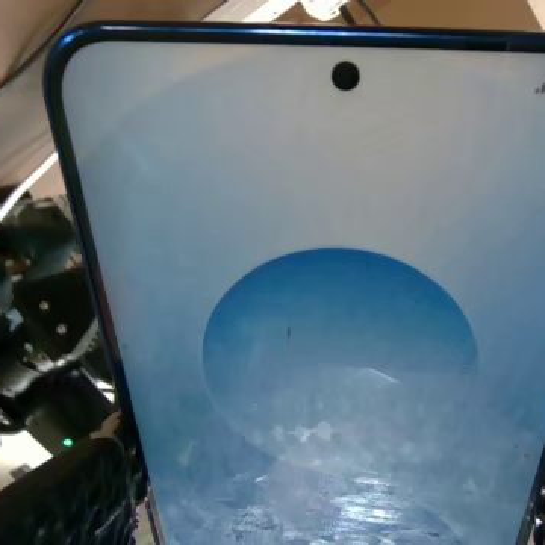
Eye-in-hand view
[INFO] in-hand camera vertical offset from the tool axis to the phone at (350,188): 5.4 cm up
